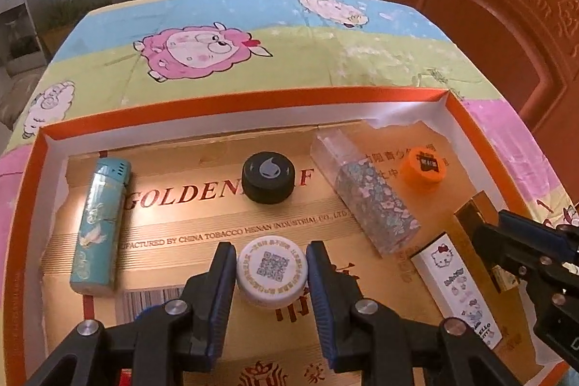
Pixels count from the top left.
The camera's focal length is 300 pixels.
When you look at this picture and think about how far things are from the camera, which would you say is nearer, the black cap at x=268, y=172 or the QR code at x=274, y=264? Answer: QR code
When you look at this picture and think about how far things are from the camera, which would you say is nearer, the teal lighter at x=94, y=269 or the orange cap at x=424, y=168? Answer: teal lighter
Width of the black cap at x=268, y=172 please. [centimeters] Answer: 2.8
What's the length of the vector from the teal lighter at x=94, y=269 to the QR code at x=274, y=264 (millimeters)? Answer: 84
